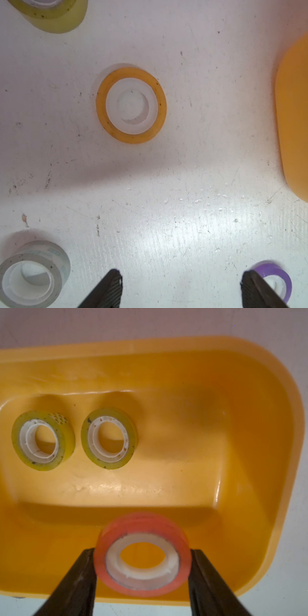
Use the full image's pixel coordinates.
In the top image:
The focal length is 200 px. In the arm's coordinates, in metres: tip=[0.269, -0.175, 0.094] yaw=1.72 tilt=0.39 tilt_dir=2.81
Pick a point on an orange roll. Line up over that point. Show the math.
Orange roll: pixel (132, 103)
Spot straight below the gripper: (162, 219)
Offset right in the image ≈ -0.023 m
Offset up in the image ≈ 0.094 m
Image right, in the arm's axes = (cos(yaw), sin(yaw)) = (cos(1.72), sin(1.72)) = (-0.149, 0.989)
Image up, in the arm's axes = (-sin(yaw), cos(yaw)) = (-0.989, -0.149)
Move = offset right * image right + offset up * image up = -0.023 * (-0.149, 0.989) + 0.094 * (-0.989, -0.149) = (-0.090, -0.037) m
Target = tip + move = (0.269, -0.175) + (-0.090, -0.037) = (0.179, -0.212) m
Distance to move = sqrt((-0.090)^2 + (-0.037)^2) = 0.097 m
Lined up before moving (within 0.02 m)? 0.097 >= 0.02, so no
